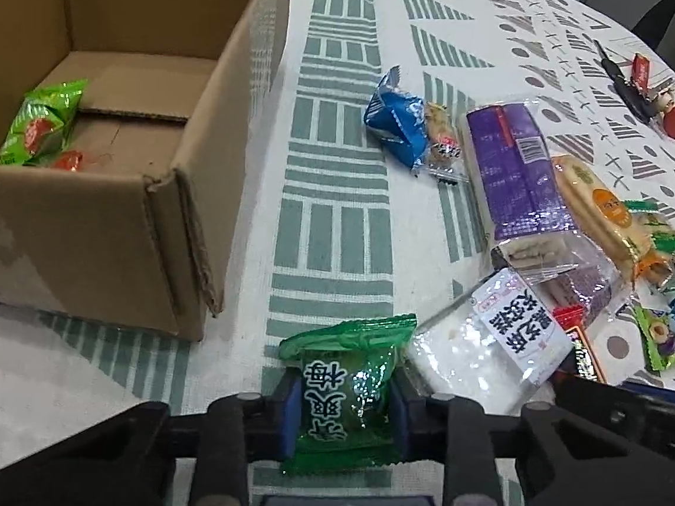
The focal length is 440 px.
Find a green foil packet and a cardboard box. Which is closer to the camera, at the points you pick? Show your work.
Green foil packet: at (347, 361), depth: about 14.2 cm
Cardboard box: at (173, 17), depth: about 23.1 cm
Depths: 14.2 < 23.1
Closer to the camera: green foil packet
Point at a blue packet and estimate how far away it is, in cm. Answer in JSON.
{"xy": [393, 116], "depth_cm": 23.2}
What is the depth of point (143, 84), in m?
0.235
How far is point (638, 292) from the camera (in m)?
0.242
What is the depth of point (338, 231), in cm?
21.6
